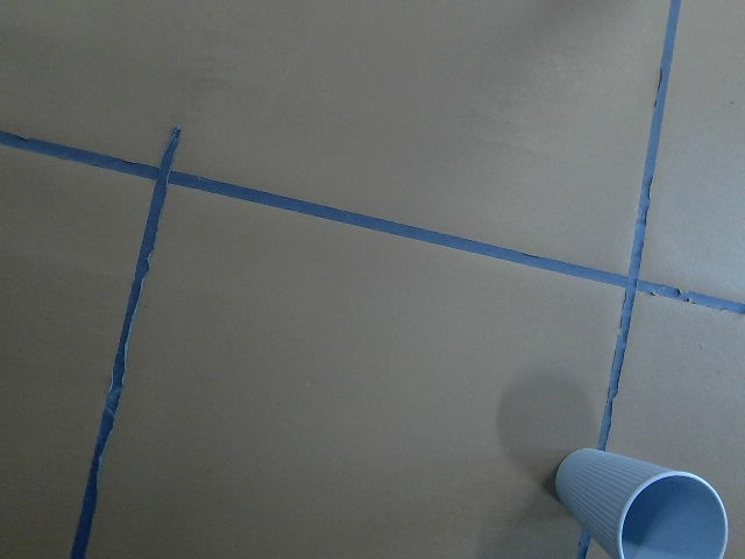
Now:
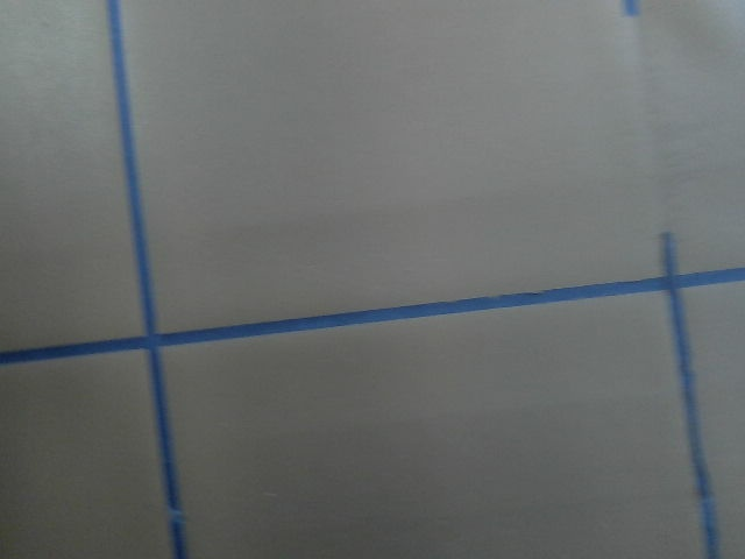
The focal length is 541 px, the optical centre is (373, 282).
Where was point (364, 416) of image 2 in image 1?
out of view
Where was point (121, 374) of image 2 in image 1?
out of view
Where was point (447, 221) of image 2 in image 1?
[6, 46]
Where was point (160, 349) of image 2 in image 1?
out of view
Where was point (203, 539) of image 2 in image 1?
out of view
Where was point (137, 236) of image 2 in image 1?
out of view
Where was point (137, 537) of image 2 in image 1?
out of view
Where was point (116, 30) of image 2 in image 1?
out of view
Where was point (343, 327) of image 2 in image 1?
out of view
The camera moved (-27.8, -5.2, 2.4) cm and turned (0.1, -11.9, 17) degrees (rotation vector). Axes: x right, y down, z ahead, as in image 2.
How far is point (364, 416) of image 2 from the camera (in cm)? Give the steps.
Same point in image 1: out of view, so can't triangulate
Depth ≈ 41.5 cm
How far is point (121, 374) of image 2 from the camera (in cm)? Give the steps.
Same point in image 1: out of view, so can't triangulate
Depth ≈ 42.5 cm
